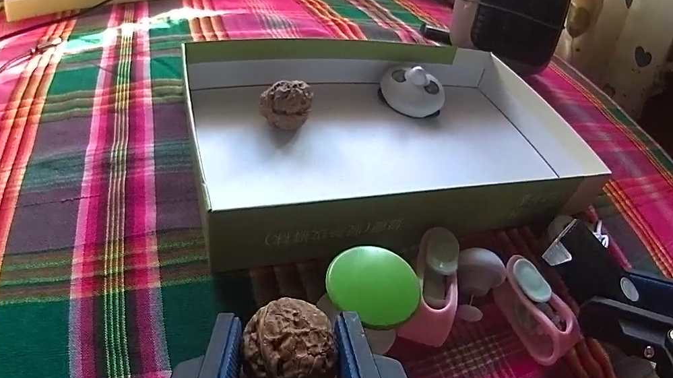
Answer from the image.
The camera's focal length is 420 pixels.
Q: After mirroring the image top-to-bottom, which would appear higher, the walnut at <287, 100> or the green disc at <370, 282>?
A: The green disc
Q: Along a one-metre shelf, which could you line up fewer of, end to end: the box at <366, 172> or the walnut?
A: The box
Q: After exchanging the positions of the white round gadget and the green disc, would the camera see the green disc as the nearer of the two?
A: No
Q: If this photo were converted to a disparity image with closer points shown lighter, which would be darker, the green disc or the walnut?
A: The walnut
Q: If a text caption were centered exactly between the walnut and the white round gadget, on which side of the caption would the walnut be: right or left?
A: Left
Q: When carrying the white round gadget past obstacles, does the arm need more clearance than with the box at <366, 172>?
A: No
